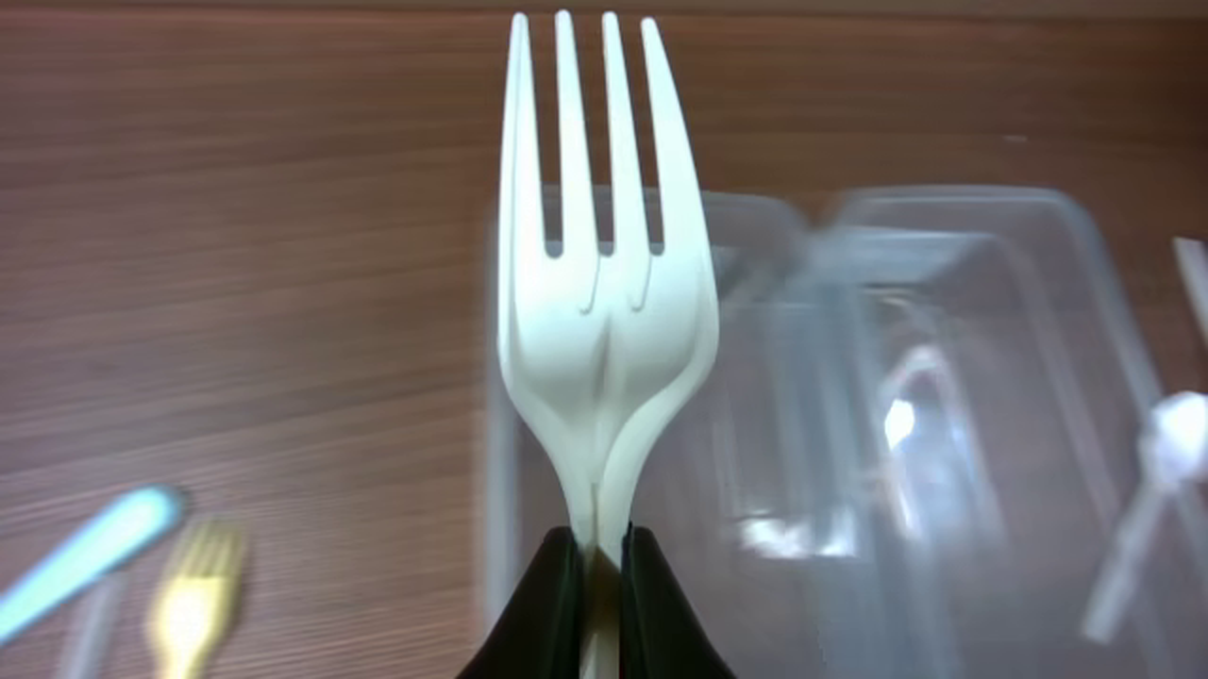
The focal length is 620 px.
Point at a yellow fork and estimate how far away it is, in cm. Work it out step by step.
Location: (195, 596)
Edge pixels: (158, 592), (231, 610)
Size in the image = sqrt((231 - 158)^2 + (610 - 592)^2) = 75 px
Actual size ≈ 3.2 cm
Distance = focal length * actual size / size in the image = 620 * 3.2 / 75 = 26.5 cm
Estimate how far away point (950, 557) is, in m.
0.326
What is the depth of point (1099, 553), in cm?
34.2
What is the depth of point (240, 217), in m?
0.315
